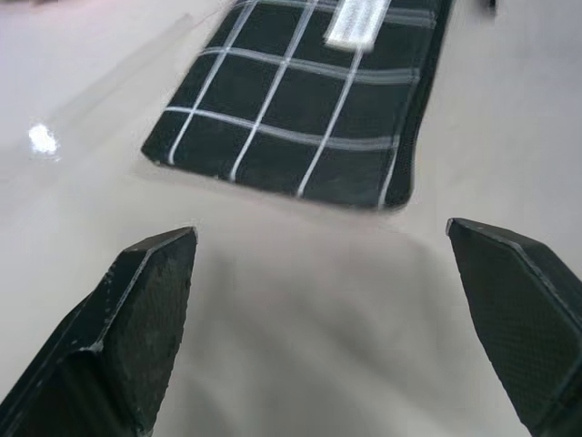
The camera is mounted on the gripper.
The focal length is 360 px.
Tell me how far into the scene the spot at (454, 234) sits, measured from the camera.
A) 211 millimetres B) 21 millimetres C) 45 millimetres D) 98 millimetres
D) 98 millimetres
Tell me how far into the scene the spot at (469, 281) sits, measured from the camera.
A) 49 millimetres B) 88 millimetres
B) 88 millimetres
Tell me how far into the scene the spot at (115, 293) sits, measured from the camera.
A) 37 millimetres B) 63 millimetres
B) 63 millimetres
Tell me how far into the scene the spot at (441, 103) sits, measured from the camera.
A) 229 millimetres B) 152 millimetres C) 346 millimetres D) 101 millimetres
B) 152 millimetres
